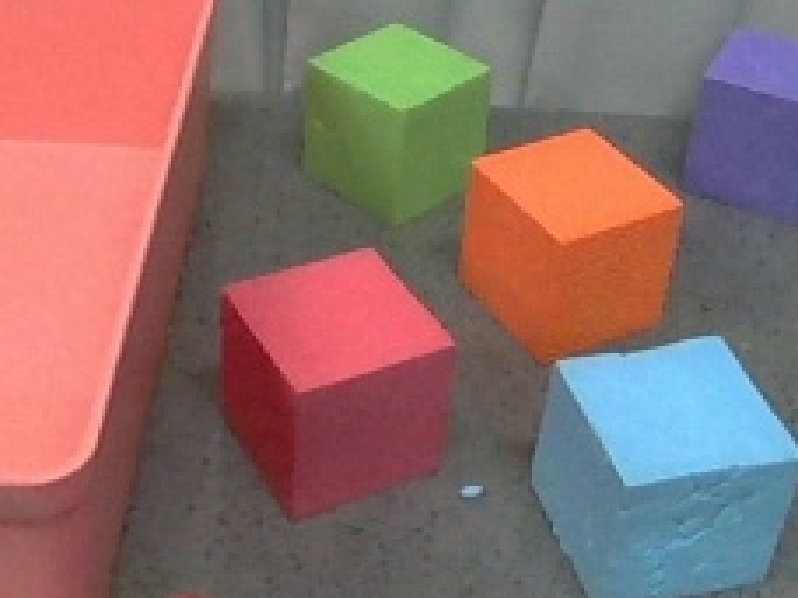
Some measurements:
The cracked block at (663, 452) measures 0.091 m across.
